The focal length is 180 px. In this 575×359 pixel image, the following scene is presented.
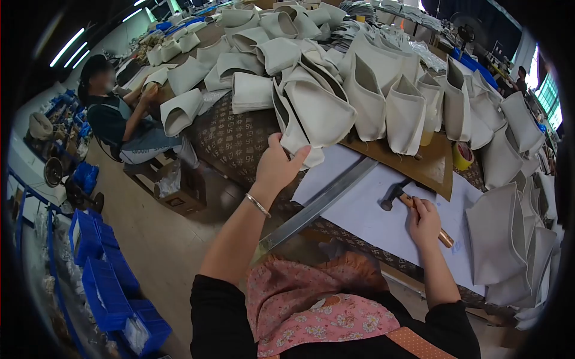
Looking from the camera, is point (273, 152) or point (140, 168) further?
point (140, 168)

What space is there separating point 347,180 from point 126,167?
1.44m

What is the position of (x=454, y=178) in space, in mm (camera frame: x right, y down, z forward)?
(539, -14, 421)

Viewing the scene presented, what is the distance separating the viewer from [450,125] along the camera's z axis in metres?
0.42

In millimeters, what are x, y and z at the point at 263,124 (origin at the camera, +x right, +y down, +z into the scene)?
(-82, -183, 559)

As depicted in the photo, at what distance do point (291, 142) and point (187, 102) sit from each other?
504 mm

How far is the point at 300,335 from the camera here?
198mm

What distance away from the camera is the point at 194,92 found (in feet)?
1.98

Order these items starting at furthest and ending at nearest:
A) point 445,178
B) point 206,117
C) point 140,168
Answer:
point 140,168, point 206,117, point 445,178

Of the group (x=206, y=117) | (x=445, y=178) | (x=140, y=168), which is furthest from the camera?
(x=140, y=168)

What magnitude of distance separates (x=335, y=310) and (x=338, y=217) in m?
0.22

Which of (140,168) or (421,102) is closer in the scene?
(421,102)

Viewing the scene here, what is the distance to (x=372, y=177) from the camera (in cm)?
44.6

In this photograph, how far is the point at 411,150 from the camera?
0.38 m

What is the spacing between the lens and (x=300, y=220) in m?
0.40

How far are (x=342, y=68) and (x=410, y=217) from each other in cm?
55.6

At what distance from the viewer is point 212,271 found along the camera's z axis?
0.902 ft

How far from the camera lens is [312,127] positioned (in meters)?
0.41

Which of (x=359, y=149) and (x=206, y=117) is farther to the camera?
(x=206, y=117)

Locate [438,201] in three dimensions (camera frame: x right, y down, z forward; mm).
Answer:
(429, 54, 403)

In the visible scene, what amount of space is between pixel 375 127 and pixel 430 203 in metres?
0.24

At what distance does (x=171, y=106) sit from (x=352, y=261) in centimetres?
90.0

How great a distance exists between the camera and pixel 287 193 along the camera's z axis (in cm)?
47.7
